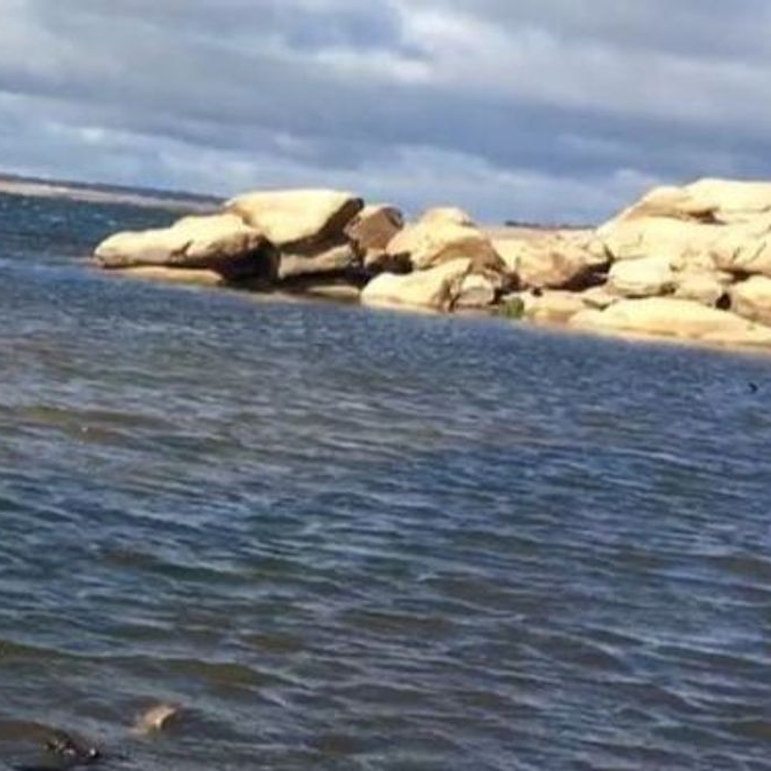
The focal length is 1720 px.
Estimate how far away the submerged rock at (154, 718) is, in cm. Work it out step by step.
Endpoints: (135, 730), (179, 706)
Real span: about 29.0 cm
Apparent span = sqrt((179 - 135)^2 + (730 - 706)^2) = 50 px
Distance = focal length * real span / apparent span = 1720 * 29.0 / 50 = 997.6 cm
